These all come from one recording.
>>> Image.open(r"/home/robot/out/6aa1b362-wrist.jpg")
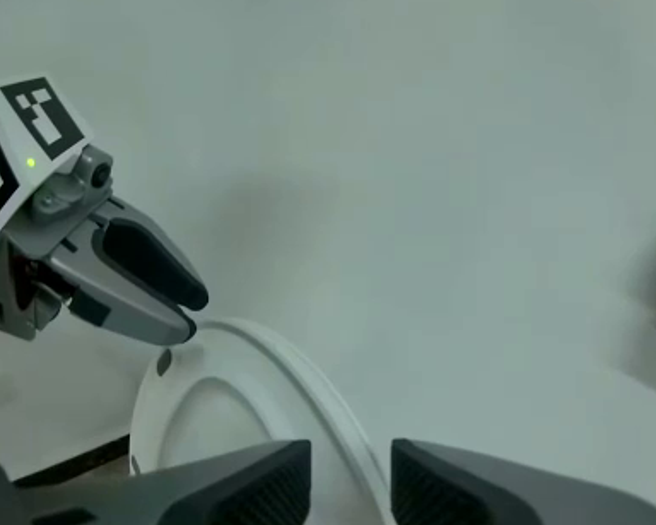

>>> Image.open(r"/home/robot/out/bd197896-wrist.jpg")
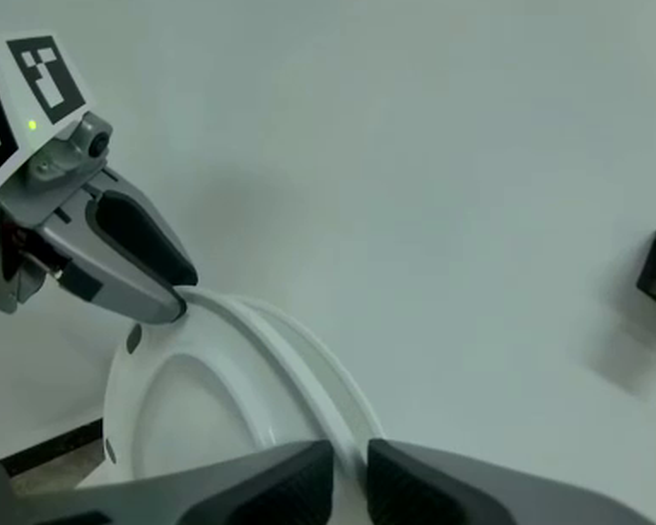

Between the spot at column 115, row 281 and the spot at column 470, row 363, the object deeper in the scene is the spot at column 470, row 363.
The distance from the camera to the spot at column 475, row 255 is 35.0 centimetres.
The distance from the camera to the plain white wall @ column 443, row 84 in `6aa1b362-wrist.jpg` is 34.5 centimetres.
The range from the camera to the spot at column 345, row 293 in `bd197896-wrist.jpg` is 44.9 centimetres.
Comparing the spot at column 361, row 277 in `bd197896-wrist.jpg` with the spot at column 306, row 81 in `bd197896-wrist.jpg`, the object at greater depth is the spot at column 306, row 81 in `bd197896-wrist.jpg`.
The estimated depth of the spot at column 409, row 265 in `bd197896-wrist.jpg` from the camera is 39.8 centimetres.
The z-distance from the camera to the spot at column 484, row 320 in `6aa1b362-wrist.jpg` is 24.3 centimetres.
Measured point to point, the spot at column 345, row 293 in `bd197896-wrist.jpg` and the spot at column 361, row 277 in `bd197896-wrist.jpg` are 4.0 centimetres apart.
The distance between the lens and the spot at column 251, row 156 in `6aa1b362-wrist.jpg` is 45.0 centimetres.
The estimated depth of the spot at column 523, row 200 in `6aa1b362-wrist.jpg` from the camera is 25.8 centimetres.
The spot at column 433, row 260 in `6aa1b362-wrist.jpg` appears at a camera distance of 28.4 centimetres.
